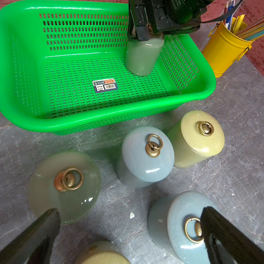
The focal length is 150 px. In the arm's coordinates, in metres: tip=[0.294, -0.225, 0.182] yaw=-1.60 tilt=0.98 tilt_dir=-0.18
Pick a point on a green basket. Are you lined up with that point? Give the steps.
Green basket: at (80, 123)
Spot straight below the gripper: (107, 216)
Gap right in the picture ≈ -0.052 m
Gap up in the picture ≈ 0.102 m
Picture right, in the arm's axes = (cos(yaw), sin(yaw)) = (cos(-1.60), sin(-1.60)) = (-0.029, -1.000)
Picture up, in the arm's axes = (-sin(yaw), cos(yaw)) = (1.000, -0.029)
Move = gap right × picture right + gap up × picture up = -0.052 × (-0.029, -1.000) + 0.102 × (1.000, -0.029) = (0.104, 0.049) m
Goal = tip + move = (0.294, -0.225) + (0.104, 0.049) = (0.398, -0.176) m
Length of the move = √(0.104² + 0.049²) = 0.115 m
Lined up (within 0.02 m)? 0.115 ≥ 0.02, so no
